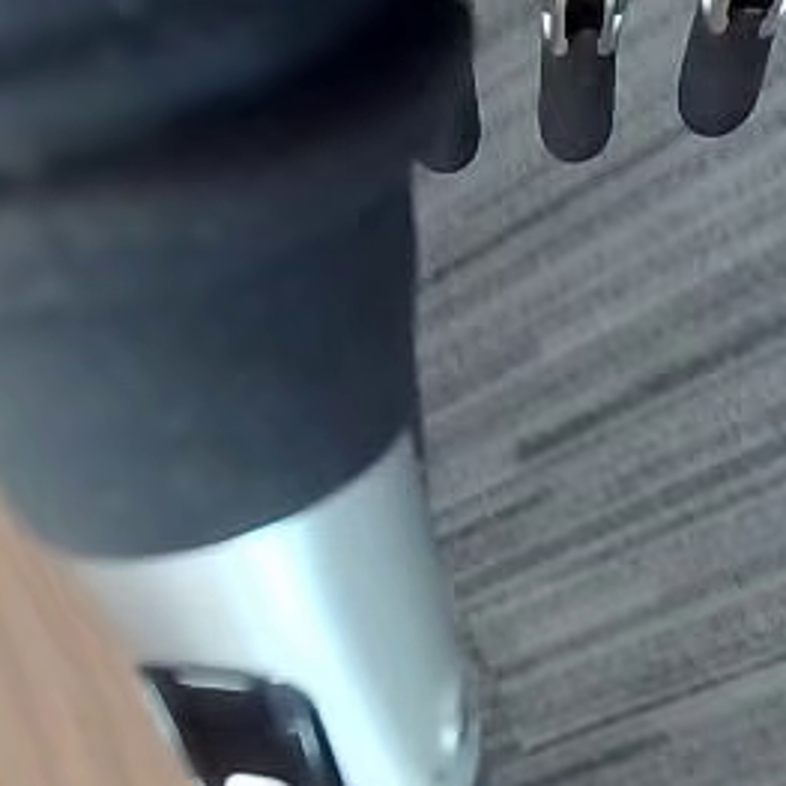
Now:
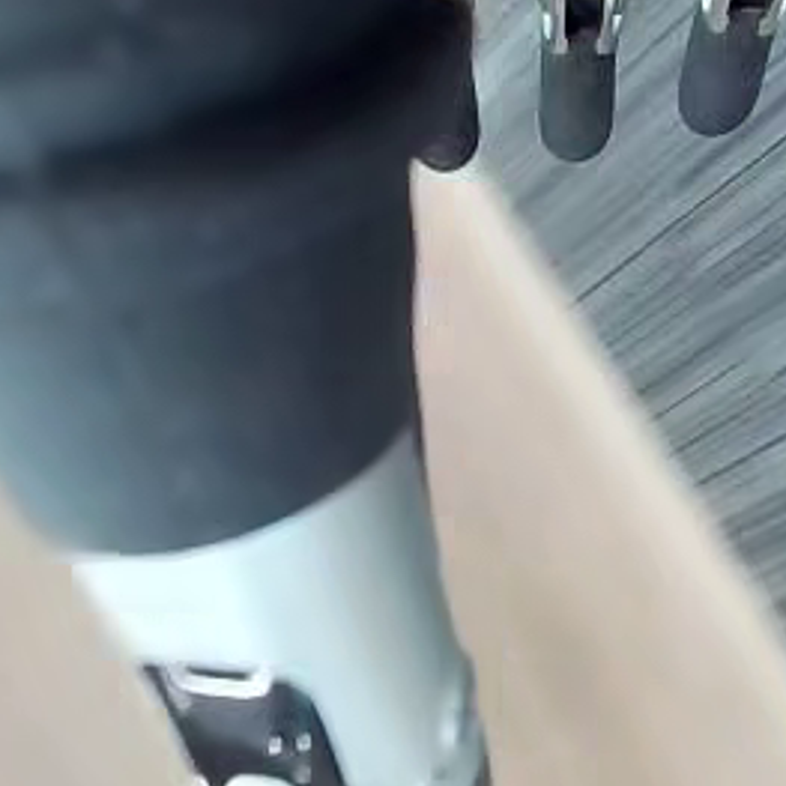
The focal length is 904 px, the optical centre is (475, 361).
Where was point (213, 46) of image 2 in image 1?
on the gripper
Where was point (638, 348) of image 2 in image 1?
hidden
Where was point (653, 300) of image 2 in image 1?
hidden
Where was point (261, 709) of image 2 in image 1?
on the gripper
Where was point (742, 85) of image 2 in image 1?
on the gripper
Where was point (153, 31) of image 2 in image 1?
on the gripper
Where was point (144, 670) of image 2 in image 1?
on the gripper
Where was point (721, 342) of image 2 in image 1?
hidden
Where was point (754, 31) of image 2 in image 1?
on the gripper
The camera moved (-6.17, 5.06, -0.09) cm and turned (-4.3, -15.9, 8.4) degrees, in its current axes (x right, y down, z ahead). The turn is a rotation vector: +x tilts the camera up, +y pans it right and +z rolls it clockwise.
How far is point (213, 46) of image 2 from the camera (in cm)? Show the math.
Match in image 1: it moves with the camera, so can't triangulate
Depth by eye ≈ 4.7 cm
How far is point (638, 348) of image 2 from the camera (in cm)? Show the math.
Match in image 1: hidden, so can't triangulate
Depth by eye ≈ 69.5 cm
